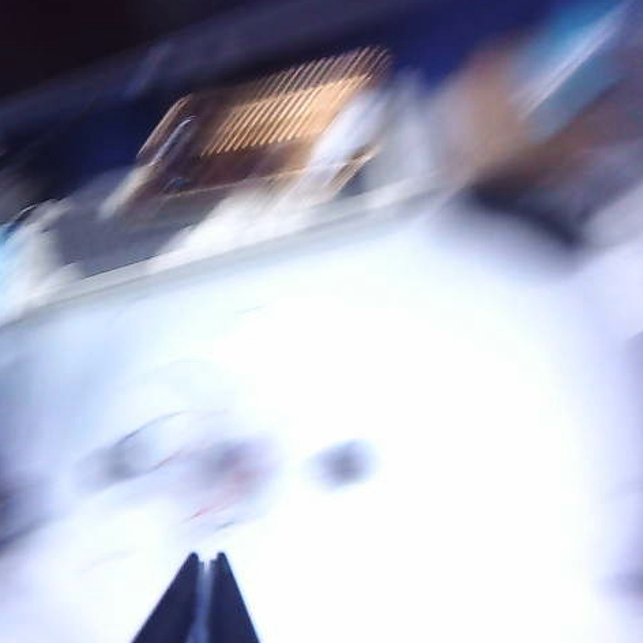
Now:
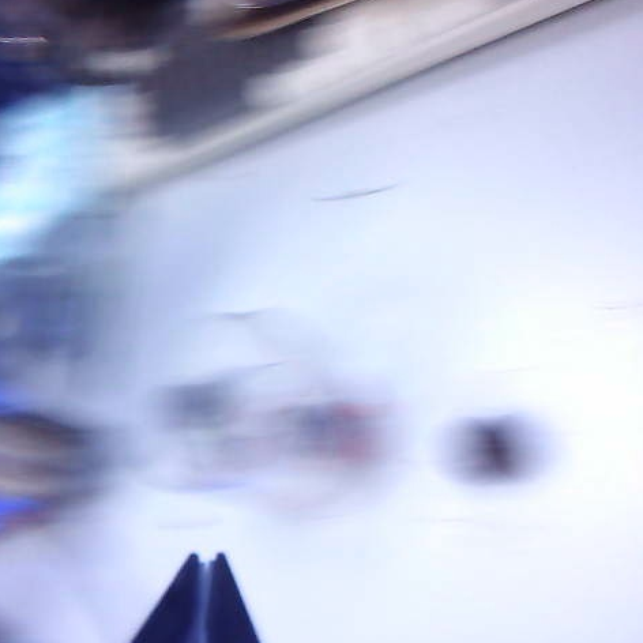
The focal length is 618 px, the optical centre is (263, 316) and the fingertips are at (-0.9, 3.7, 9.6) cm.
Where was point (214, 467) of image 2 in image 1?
[129, 507]
